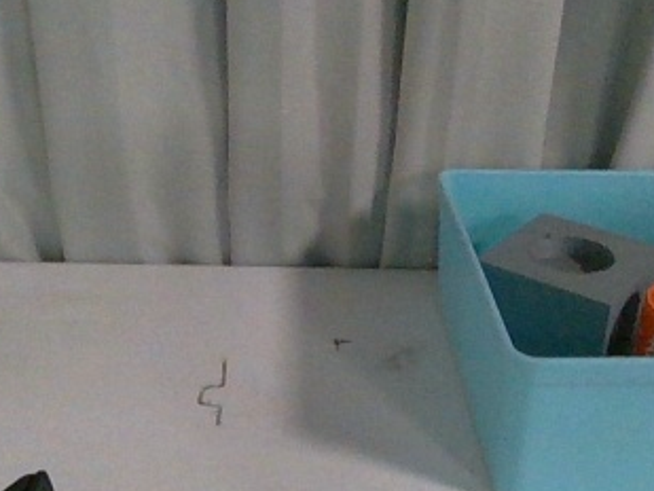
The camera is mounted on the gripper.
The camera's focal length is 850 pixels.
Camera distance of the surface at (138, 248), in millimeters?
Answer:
663 mm
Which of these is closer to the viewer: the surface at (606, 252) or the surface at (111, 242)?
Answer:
the surface at (606, 252)
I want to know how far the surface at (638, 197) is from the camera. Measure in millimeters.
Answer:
619 mm
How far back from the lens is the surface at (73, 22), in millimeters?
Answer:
565 mm
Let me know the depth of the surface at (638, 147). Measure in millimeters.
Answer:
633 mm
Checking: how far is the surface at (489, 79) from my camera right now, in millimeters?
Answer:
596 mm
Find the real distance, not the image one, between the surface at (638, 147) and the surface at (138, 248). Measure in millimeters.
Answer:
386 mm
